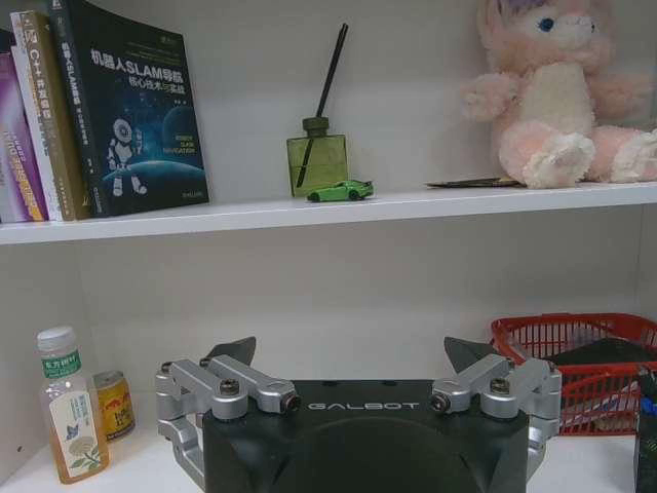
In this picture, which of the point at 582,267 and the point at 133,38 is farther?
the point at 582,267

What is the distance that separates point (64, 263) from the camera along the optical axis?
0.677m

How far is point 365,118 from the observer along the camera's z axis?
0.637m

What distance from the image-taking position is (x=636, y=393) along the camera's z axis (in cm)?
52.3

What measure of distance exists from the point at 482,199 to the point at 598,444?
0.387m

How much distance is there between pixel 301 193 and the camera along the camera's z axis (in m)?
0.614

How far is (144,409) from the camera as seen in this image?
69.7cm

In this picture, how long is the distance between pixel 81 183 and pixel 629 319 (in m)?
0.834

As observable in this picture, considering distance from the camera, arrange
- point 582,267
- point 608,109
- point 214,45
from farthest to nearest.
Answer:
point 582,267, point 214,45, point 608,109

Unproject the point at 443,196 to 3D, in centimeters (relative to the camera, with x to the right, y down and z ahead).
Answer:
(12.6, -6.2, 45.1)

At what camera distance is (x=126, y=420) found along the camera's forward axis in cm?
62.6

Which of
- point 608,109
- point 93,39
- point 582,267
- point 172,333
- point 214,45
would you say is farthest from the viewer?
point 172,333

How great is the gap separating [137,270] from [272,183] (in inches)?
11.36

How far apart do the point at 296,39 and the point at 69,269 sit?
53.8cm

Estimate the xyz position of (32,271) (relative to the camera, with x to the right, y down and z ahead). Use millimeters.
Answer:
(-454, 29, 610)

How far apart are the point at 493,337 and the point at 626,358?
18.6cm

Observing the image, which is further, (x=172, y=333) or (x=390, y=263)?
(x=172, y=333)

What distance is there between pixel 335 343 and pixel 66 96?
53.0 centimetres

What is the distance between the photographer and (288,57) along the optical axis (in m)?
0.621

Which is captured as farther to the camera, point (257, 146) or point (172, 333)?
point (172, 333)

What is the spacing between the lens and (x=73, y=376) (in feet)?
1.728

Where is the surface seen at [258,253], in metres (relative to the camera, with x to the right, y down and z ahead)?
(-0.123, 0.001, 0.689)

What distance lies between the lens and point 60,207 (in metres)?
0.488
